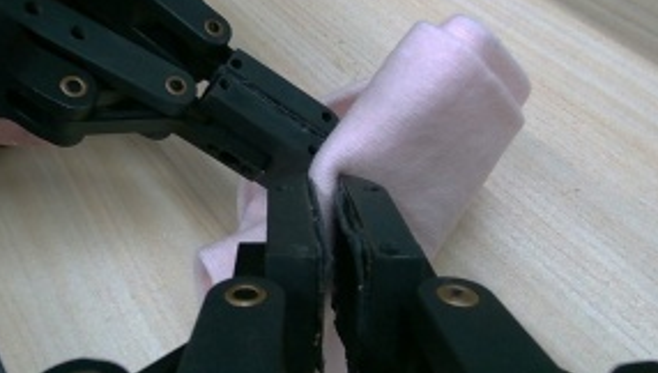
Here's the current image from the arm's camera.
Along the viewing direction, how far away is the point at column 656, row 70?
Options: 0.099 meters | 0.271 meters | 0.164 meters
-> 0.164 meters
Work out how far the point at column 585, row 123 is from the camera's viewpoint.
Options: 0.055 meters | 0.093 meters | 0.159 meters
-> 0.159 meters
Please tell me the depth of the point at column 129, row 254 as seen from the camera.
Options: 0.154 meters | 0.314 meters
-> 0.154 meters
Which is at less depth: the point at column 17, row 120 or the point at column 189, row 279?
Options: the point at column 189, row 279 | the point at column 17, row 120
-> the point at column 17, row 120
depth from camera for the point at column 97, row 337
Options: 0.254 meters | 0.143 meters | 0.450 meters
-> 0.143 meters
Please tell me the depth of the point at column 93, row 113 as seen from the camera.
Options: 0.104 meters | 0.063 meters
-> 0.104 meters
